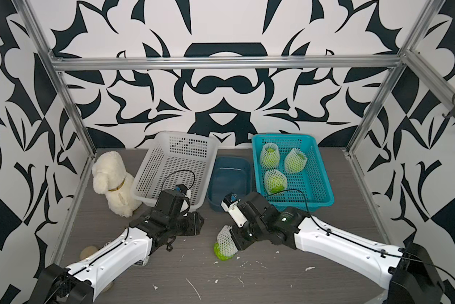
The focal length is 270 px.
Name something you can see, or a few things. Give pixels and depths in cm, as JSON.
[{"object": "white foam net in tub", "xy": [295, 161], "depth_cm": 109.7}, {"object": "white foam net sleeve", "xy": [270, 156], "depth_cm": 110.3}, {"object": "white perforated plastic basket", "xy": [186, 160], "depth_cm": 117.4}, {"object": "white plush dog toy", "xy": [109, 178], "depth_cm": 88.8}]
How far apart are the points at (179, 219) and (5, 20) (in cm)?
73.3
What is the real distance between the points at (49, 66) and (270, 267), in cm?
100.8
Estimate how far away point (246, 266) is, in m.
0.901
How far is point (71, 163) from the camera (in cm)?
112.3
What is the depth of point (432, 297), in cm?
45.7
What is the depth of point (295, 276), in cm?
87.8
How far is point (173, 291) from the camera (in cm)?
85.7
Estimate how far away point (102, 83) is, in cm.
102.5
